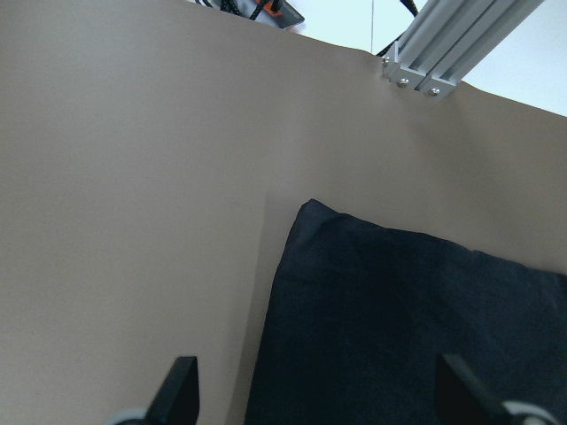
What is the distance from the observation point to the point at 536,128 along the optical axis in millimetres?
430

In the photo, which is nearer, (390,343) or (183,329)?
(183,329)

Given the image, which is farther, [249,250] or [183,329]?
[249,250]

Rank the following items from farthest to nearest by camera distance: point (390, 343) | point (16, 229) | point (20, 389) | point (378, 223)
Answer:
point (378, 223)
point (390, 343)
point (16, 229)
point (20, 389)

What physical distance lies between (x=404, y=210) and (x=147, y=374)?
23.4 centimetres

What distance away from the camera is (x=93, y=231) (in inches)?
10.81

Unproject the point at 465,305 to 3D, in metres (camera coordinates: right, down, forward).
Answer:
(0.143, 0.072, 0.323)

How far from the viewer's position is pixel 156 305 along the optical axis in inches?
10.58

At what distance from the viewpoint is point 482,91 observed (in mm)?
428

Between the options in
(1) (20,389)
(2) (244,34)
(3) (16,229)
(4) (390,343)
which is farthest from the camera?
(2) (244,34)

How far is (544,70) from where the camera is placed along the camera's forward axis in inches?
22.25

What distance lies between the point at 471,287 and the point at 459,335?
4.1cm

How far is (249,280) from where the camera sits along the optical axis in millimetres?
292

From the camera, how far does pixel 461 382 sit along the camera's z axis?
12.1 centimetres

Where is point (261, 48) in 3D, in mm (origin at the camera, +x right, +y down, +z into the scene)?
(-20, -149, 369)

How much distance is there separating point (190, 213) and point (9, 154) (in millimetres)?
127

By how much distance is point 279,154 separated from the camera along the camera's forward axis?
335 mm

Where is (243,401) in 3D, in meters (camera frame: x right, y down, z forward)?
(-0.026, 0.120, 0.264)

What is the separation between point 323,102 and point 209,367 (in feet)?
0.781

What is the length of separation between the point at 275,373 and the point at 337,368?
0.044 meters

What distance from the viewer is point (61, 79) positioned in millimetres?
306

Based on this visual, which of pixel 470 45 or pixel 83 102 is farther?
pixel 470 45

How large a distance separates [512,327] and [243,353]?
0.710 feet
